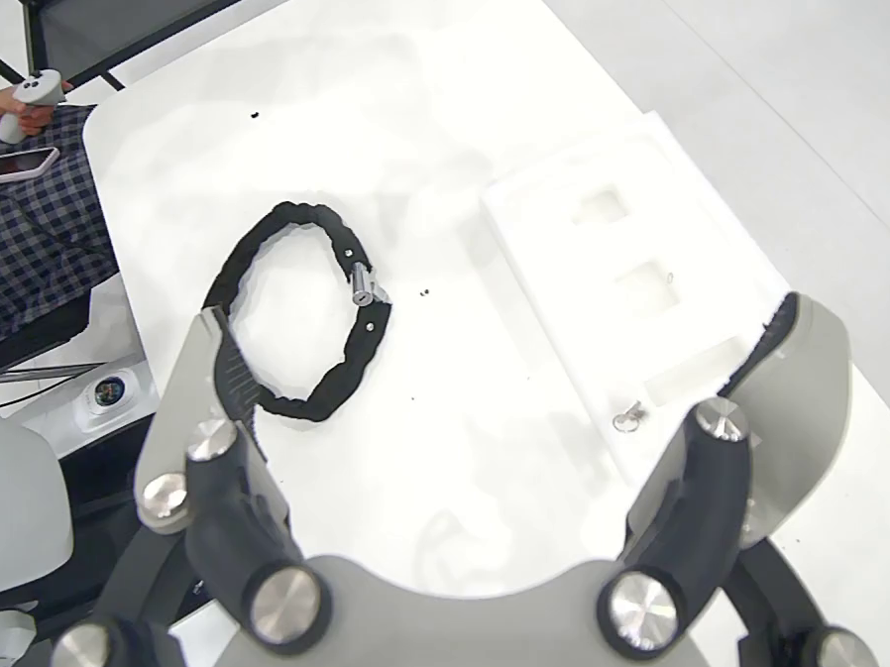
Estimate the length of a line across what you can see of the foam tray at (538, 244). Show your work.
Actual size ≈ 21.3 cm
Edge pixels: (552, 345), (753, 238)
Size in pixels = √((753 − 552)² + (345 − 238)²) = 228 px
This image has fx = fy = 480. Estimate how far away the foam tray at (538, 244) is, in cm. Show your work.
Depth = focal length × actual size ÷ size in pixels = 480 × 21.3 ÷ 228 = 44.8 cm
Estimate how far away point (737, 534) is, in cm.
6.9
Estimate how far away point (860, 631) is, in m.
0.361
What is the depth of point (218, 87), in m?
0.596
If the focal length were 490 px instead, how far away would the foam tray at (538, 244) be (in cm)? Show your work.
Depth = focal length × actual size ÷ size in pixels = 490 × 21.3 ÷ 228 = 45.8 cm
